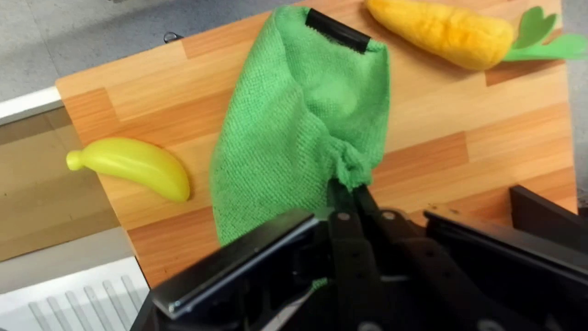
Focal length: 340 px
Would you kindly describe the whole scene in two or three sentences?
A crumpled green cloth with a black strip lies on a wooden surface, with a yellow toy banana to its left and an orange-yellow plush carrot with green leaves to its upper right. A black gripper reaches in from the bottom of the photo and is at the cloth. Grey flooring is visible at the top, and a white ridged object is at the lower left.
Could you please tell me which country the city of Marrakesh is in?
Marrakesh is in Morocco.
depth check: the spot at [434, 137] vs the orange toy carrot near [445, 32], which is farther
the spot at [434, 137]
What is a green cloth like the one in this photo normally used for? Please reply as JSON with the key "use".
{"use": "wiping and drying surfaces"}
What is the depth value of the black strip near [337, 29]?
238 millimetres from the camera.
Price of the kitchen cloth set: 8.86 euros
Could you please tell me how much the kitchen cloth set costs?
8.86 euros
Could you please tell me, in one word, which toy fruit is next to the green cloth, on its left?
Banana
